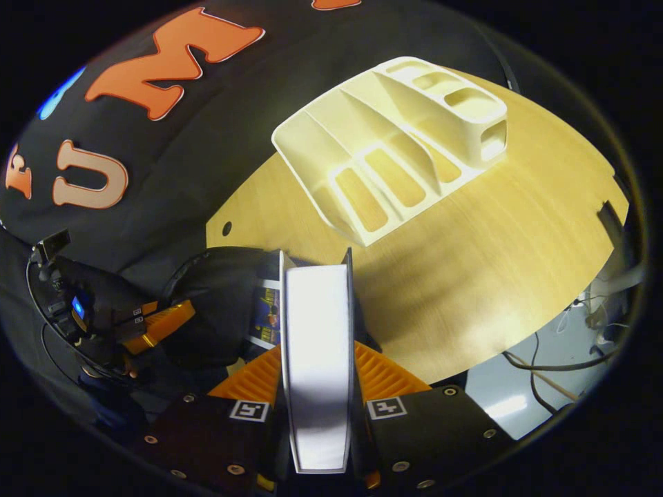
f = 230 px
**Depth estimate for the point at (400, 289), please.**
roughly 0.325 m

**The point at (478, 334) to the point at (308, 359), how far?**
roughly 0.273 m

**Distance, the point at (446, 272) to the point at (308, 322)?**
roughly 0.266 m

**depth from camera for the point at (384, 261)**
roughly 0.353 m

